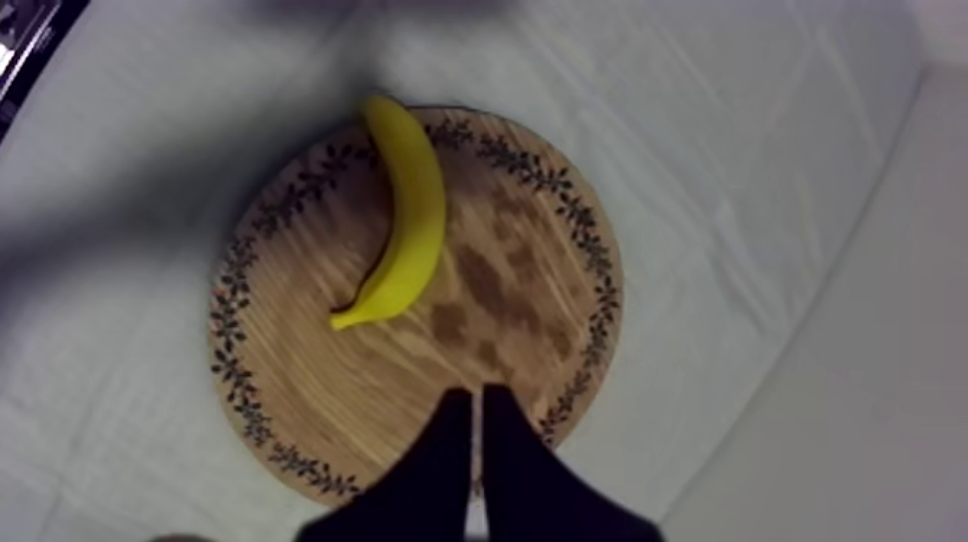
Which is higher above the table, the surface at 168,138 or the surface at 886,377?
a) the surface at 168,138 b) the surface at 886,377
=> b
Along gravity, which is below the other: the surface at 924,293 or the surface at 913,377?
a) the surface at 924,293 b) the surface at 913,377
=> a
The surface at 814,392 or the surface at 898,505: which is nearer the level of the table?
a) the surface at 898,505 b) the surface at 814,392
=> b
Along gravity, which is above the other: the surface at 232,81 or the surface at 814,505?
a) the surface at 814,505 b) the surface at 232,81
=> a
